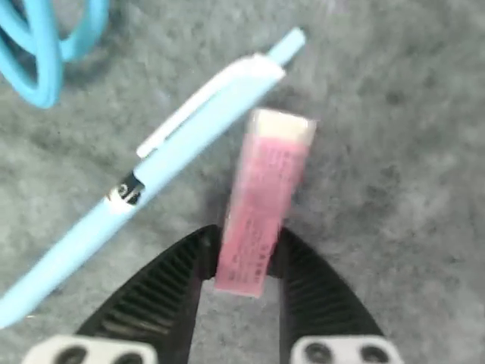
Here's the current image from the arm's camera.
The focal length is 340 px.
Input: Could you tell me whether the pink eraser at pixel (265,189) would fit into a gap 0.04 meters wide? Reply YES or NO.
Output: YES
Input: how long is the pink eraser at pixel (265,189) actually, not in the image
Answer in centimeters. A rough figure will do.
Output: 6 centimeters
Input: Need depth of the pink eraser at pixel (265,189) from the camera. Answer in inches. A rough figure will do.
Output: 4 inches
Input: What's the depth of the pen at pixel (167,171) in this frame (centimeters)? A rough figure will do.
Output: 11 centimeters
